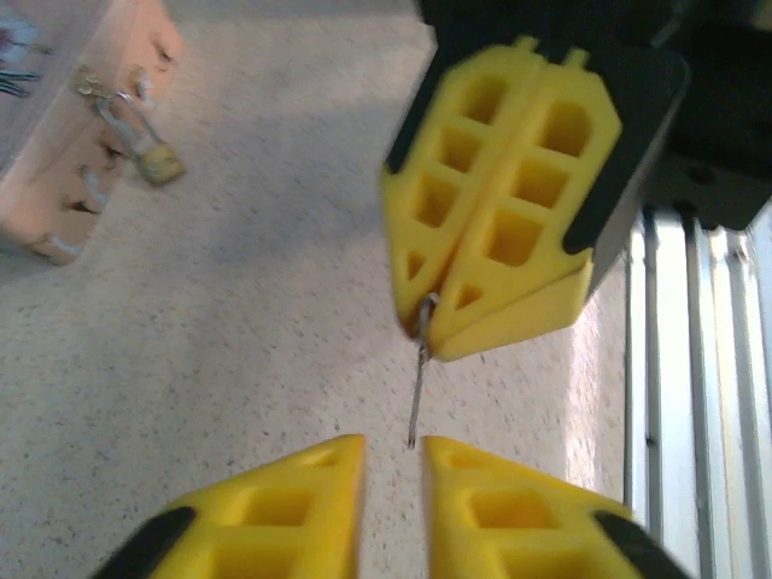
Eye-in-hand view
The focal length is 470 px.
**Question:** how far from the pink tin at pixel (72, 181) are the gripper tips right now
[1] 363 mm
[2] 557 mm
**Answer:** 1

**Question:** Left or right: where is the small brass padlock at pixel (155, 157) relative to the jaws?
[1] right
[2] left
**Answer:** 2

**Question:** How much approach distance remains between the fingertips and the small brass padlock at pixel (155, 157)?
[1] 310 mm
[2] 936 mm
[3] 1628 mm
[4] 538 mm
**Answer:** 1

